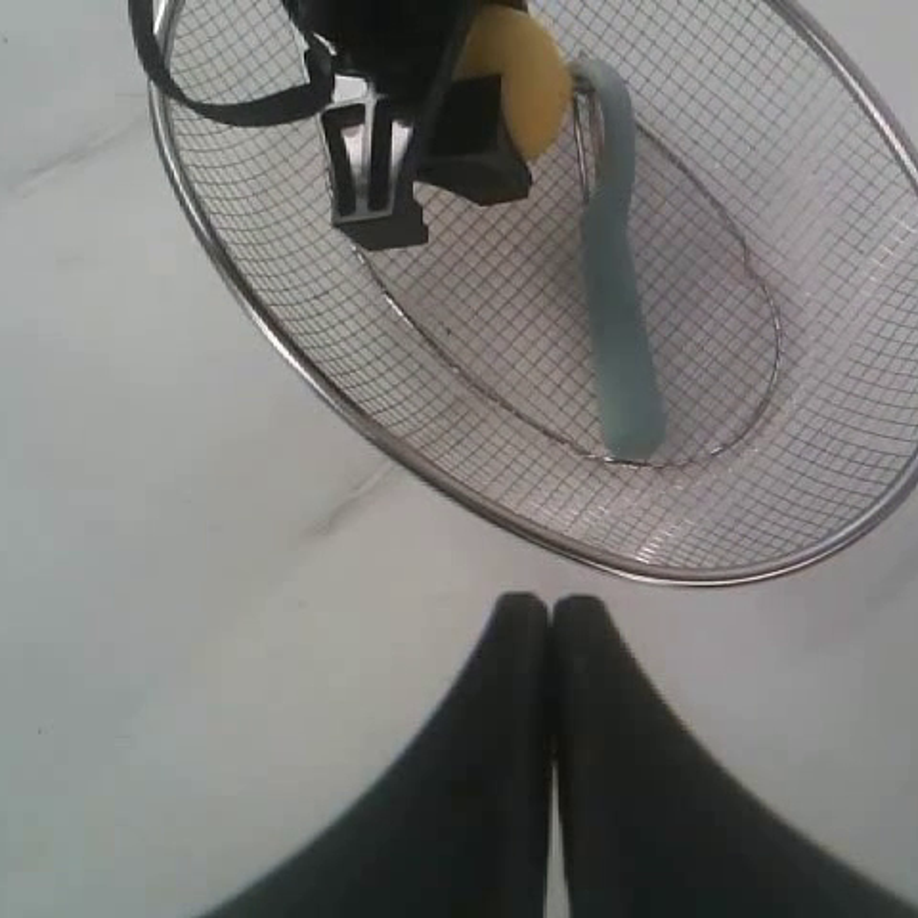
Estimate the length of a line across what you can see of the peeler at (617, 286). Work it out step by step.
Real size ≈ 15.9 cm
Edges: (594, 60), (636, 462)
Apparent size = √((636 − 594)² + (462 − 60)²) = 404 px
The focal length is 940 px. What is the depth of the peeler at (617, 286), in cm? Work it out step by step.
Distance from the camera = focal length × real size / apparent size = 940 × 15.9 / 404 = 37.0 cm
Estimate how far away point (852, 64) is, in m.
0.333
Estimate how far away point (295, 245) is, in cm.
36.9
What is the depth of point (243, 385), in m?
0.362
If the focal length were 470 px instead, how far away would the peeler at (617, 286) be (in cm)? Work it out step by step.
Distance from the camera = focal length × real size / apparent size = 470 × 15.9 / 404 = 18.5 cm
